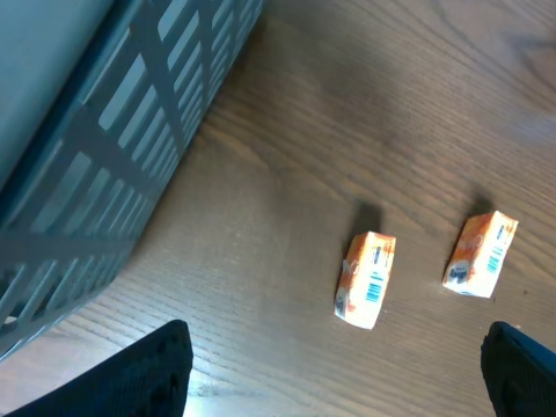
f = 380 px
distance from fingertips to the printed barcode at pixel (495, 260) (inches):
10.7
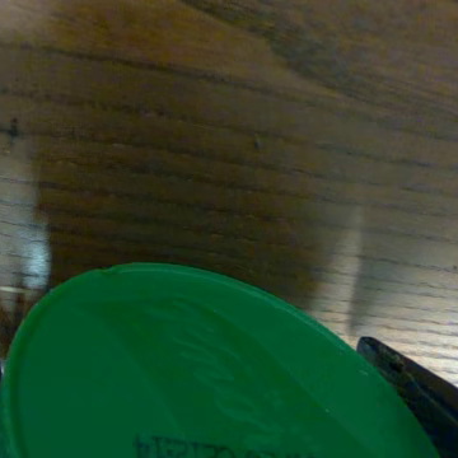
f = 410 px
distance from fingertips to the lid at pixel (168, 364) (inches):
1.1
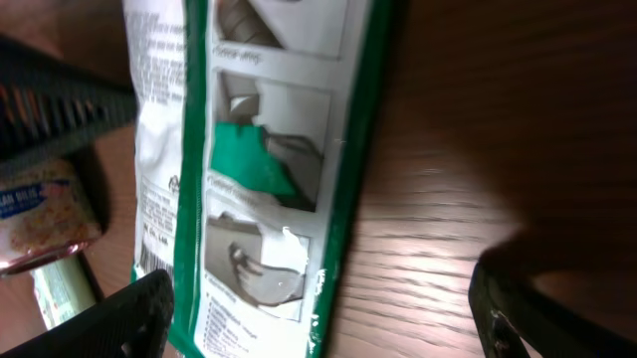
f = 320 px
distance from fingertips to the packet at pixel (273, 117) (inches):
2.3
